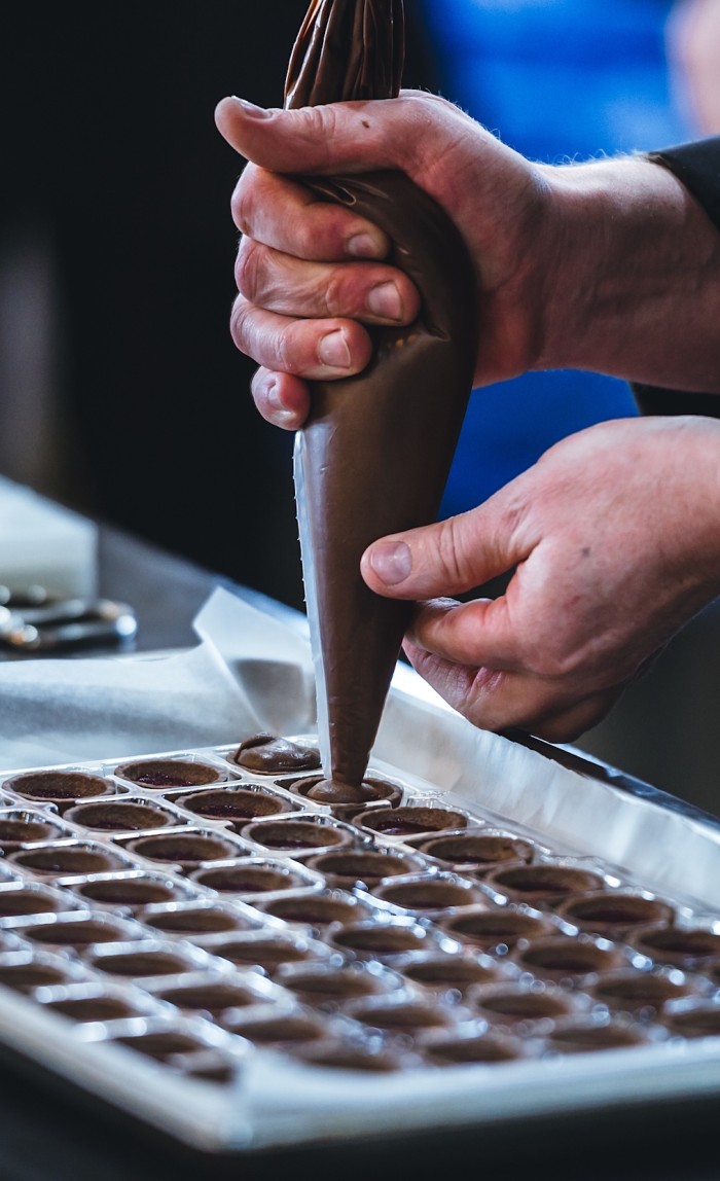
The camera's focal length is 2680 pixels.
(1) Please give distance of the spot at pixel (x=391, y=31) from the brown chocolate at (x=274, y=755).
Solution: 0.229 meters
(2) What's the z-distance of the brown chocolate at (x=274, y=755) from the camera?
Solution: 0.836 meters
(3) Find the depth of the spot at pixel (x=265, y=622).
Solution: 0.947 meters
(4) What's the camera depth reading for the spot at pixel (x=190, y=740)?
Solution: 0.875 meters
